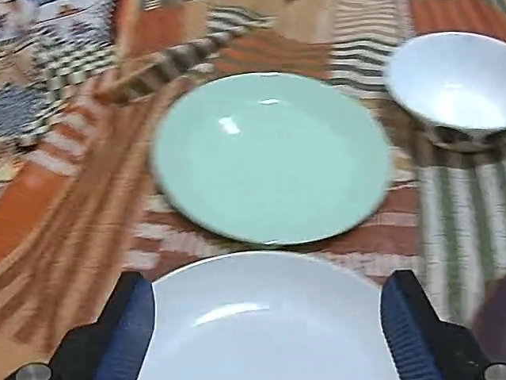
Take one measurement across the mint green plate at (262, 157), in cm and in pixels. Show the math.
Real size ≈ 18.3 cm
Opposite edges: (152, 159), (390, 159)
Apparent size = 390 - 152 = 238 px
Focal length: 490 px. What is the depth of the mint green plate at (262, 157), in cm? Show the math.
Distance from the camera = focal length × real size / apparent size = 490 × 18.3 / 238 = 37.7 cm
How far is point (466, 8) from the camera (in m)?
0.620
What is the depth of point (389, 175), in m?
0.360
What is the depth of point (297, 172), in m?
0.374
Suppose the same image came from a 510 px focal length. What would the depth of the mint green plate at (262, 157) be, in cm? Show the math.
Distance from the camera = focal length × real size / apparent size = 510 × 18.3 / 238 = 39.2 cm
